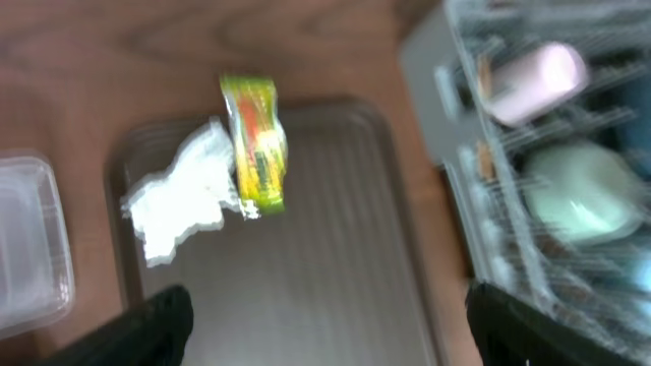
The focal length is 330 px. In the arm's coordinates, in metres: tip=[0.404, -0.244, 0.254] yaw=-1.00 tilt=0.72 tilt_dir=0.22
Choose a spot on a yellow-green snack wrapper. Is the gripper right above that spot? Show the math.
Yellow-green snack wrapper: at (249, 92)
Going straight down, the gripper lands at: (252, 267)
Offset right in the picture ≈ -0.015 m
Offset up in the picture ≈ 0.171 m
Picture right, in the arm's axes = (cos(yaw), sin(yaw)) = (cos(-1.00), sin(-1.00)) = (0.540, -0.841)
Picture up, in the arm's axes = (-sin(yaw), cos(yaw)) = (0.841, 0.540)
Move = offset right * picture right + offset up * picture up = -0.015 * (0.540, -0.841) + 0.171 * (0.841, 0.540) = (0.136, 0.105) m
New position = tip + move = (0.404, -0.244) + (0.136, 0.105) = (0.540, -0.139) m
Distance to move = sqrt(0.136^2 + 0.105^2) = 0.172 m
Lined up (within 0.02 m)? 0.172 >= 0.02, so no
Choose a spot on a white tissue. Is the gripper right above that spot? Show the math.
White tissue: at (177, 199)
Going straight down, the gripper lands at: (252, 267)
Offset right in the picture ≈ -0.073 m
Offset up in the picture ≈ 0.061 m
Picture right, in the arm's axes = (cos(yaw), sin(yaw)) = (cos(-1.00), sin(-1.00)) = (0.540, -0.841)
Picture up, in the arm's axes = (-sin(yaw), cos(yaw)) = (0.841, 0.540)
Move = offset right * picture right + offset up * picture up = -0.073 * (0.540, -0.841) + 0.061 * (0.841, 0.540) = (0.012, 0.094) m
New position = tip + move = (0.404, -0.244) + (0.012, 0.094) = (0.416, -0.150) m
Distance to move = sqrt(0.012^2 + 0.094^2) = 0.095 m
Lined up (within 0.02 m)? 0.095 >= 0.02, so no
